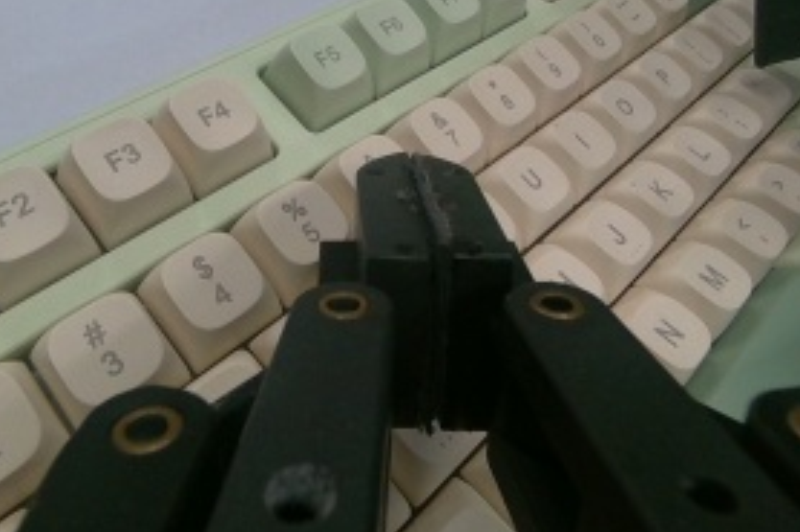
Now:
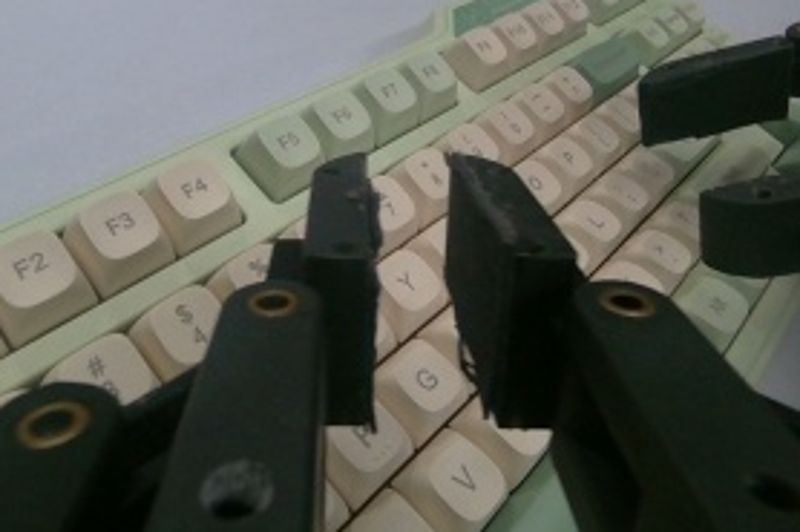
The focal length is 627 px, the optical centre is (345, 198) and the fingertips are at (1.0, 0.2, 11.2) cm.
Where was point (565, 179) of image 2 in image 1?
[660, 102]
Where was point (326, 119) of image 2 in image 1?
[372, 30]
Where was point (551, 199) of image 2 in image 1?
[644, 126]
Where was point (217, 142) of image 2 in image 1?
[240, 60]
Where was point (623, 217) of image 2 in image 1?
[732, 146]
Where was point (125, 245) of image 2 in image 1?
[130, 184]
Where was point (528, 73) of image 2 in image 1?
out of view
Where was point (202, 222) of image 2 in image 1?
[225, 155]
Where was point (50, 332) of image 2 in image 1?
[41, 290]
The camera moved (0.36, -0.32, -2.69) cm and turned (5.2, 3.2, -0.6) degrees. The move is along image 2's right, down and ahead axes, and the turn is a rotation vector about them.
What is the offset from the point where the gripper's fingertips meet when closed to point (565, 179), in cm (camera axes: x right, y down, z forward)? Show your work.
Same point in image 1: (660, 102)
Lens distortion: small
Without the rotation = (660, 102) rotated by (-5.2, -3.2, 0.6) degrees = (615, 164)
Parallax in x = 615 - 565 = 50 px
Pixels from centre = 615 - 345 = 270 px
Depth = (focal length * move right - pixels from centre * move ahead) / parallax = (627 * 0.36 - 270 * (-2.69)) / 50 = (225.72 - (-726.3)) / 50 = 952.02 / 50 = 19.0 cm
Right of the camera = (x - centre x) * depth / focal length = (565 - 345) * 19.0 / 627 = 6.7 cm
Down from the camera = (y - centre y) * depth / focal length = (179 - 198) * 19.0 / 627 = -0.6 cm
Offset = (right, down, depth) - fingertips = (6.7, -0.6, 19.0) - (1.0, 0.2, 11.2) = (5.7, -0.8, 7.8) cm
Between the fingers? no
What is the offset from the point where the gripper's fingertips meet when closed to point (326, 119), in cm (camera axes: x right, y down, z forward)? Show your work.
Same point in image 1: (372, 30)
Lens distortion: small
Without the rotation = (372, 30) rotated by (-5.2, -3.2, 0.6) degrees = (338, 90)
Parallax in y = 90 - 119 = -29 px
Pixels from centre = 90 - 198 = -108 px
Depth = (focal length * move down - pixels from centre * move ahead) / parallax = (627 * (-0.32) - (-108) * (-2.69)) / (-29) = (-200.64 - 290.52) / (-29) = -491.16 / (-29) = 16.9 cm
Right of the camera = (x - centre x) * depth / focal length = (326 - 345) * 16.9 / 627 = -0.5 cm
Down from the camera = (y - centre y) * depth / focal length = (119 - 198) * 16.9 / 627 = -2.1 cm
Offset = (right, down, depth) - fingertips = (-0.5, -2.1, 16.9) - (1.0, 0.2, 11.2) = (-1.5, -2.3, 5.7) cm
Between the fingers? no
